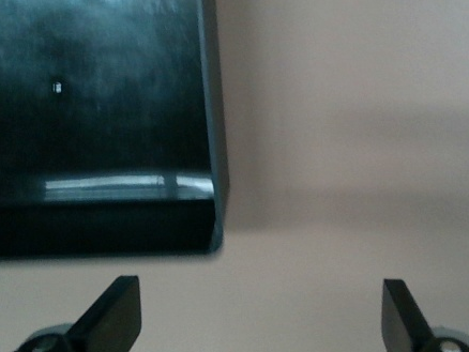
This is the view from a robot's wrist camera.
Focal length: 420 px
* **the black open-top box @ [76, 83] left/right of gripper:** left
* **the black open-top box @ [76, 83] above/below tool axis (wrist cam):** 85 millimeters up
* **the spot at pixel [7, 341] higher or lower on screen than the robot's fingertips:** lower
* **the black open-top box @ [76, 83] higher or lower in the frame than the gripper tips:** higher
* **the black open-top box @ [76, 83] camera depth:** 383 millimeters
